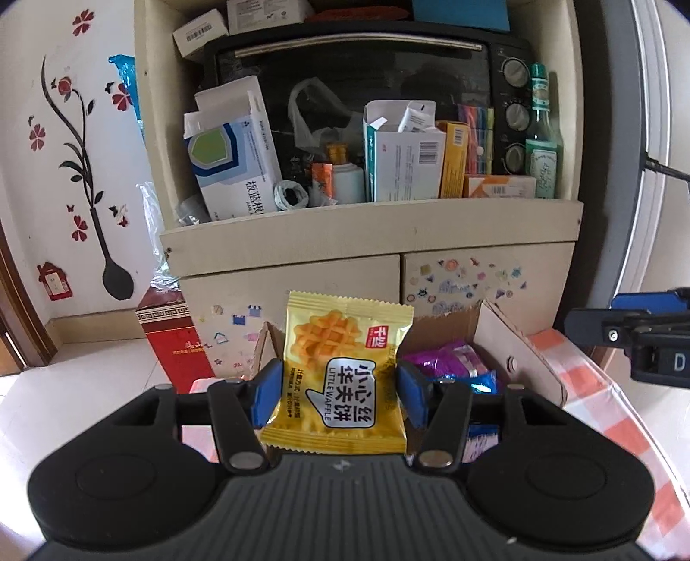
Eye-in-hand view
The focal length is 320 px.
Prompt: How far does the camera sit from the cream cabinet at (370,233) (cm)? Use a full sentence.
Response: The distance between the lens and the cream cabinet at (370,233) is 34 cm.

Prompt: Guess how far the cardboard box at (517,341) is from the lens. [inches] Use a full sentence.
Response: The z-distance from the camera to the cardboard box at (517,341) is 12 in.

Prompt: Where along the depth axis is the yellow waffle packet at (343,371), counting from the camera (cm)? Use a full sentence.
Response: Seen from the camera, the yellow waffle packet at (343,371) lies at a depth of 14 cm.

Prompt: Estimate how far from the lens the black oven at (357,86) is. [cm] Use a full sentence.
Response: Measured from the camera, the black oven at (357,86) is 34 cm away.

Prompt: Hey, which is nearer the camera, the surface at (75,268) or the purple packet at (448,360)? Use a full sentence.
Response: For the surface at (75,268) versus the purple packet at (448,360), closer to the camera is the purple packet at (448,360).

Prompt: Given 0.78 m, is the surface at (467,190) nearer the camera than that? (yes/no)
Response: Yes

